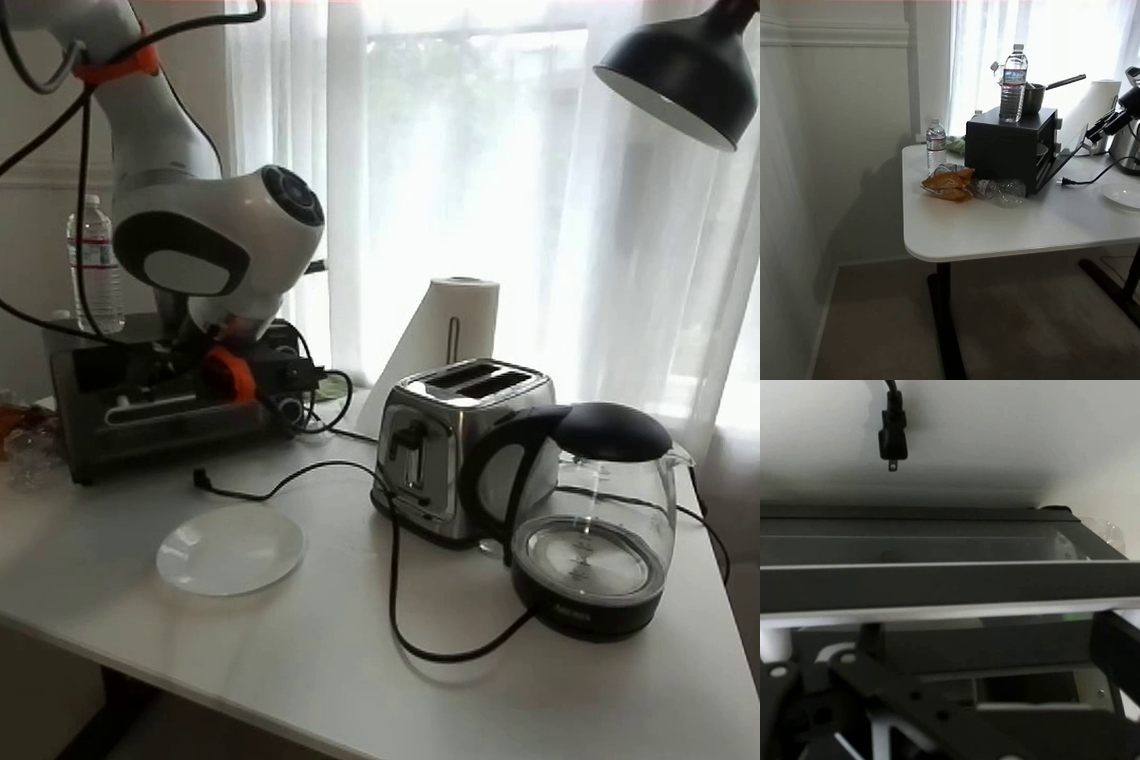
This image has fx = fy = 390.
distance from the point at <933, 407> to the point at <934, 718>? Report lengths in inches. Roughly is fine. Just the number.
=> 9
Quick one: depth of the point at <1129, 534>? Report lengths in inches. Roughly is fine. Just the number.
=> 17
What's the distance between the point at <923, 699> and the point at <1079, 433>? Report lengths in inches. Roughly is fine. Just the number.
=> 10
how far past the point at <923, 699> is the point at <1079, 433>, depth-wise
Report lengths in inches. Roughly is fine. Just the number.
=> 8
